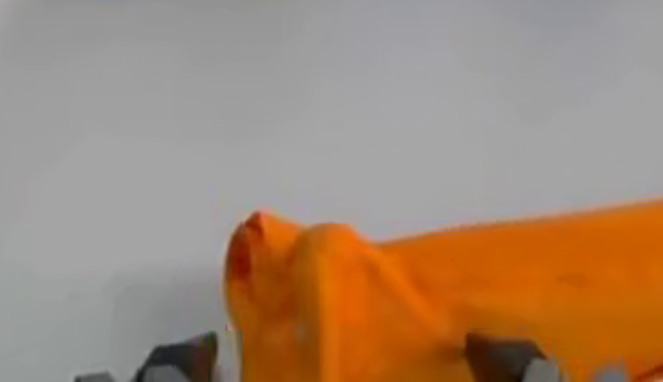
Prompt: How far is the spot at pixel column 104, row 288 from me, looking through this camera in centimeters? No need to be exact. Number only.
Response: 27

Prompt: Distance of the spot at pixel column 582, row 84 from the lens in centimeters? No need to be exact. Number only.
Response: 45

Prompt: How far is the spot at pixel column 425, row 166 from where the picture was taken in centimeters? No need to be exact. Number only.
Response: 36

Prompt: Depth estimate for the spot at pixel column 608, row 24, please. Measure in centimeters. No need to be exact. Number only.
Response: 56

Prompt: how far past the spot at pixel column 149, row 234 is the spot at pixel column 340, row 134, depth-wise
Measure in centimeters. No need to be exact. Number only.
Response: 9

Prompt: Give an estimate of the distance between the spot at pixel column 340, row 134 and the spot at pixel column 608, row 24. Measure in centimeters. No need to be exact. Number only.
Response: 30

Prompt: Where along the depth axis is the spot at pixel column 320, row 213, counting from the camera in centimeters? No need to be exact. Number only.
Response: 32

